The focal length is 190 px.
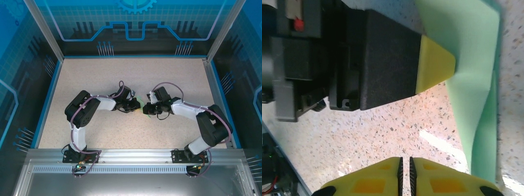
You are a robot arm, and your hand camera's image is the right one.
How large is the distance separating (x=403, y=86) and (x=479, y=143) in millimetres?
69

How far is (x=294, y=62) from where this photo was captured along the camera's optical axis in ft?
0.296

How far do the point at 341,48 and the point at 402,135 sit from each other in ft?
0.328

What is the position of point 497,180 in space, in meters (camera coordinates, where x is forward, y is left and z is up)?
(0.124, -0.070, -0.055)

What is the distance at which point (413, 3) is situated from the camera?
16.4 cm

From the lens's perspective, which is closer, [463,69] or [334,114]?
[463,69]

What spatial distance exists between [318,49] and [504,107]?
11.6cm

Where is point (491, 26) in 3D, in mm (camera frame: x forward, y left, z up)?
(120, -65, 47)

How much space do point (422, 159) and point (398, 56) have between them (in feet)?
0.190

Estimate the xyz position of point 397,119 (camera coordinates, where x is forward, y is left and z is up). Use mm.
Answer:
(185, -4, -21)

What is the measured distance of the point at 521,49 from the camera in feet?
0.360

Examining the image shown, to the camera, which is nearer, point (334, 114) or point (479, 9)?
point (479, 9)

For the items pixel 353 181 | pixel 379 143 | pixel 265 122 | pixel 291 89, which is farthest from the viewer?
pixel 265 122

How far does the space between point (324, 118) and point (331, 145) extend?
0.041 metres

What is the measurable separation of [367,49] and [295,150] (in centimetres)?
34.0

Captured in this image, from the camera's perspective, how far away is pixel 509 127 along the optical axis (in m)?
0.117

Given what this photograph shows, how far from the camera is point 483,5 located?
12.3 cm

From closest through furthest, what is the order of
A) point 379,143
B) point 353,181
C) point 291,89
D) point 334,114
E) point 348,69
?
point 353,181
point 291,89
point 348,69
point 379,143
point 334,114

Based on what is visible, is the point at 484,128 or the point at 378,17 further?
the point at 484,128

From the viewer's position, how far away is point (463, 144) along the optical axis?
139mm

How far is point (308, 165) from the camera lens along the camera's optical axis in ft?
1.095

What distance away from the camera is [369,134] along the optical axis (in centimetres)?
21.6

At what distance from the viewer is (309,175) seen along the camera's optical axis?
0.332 metres
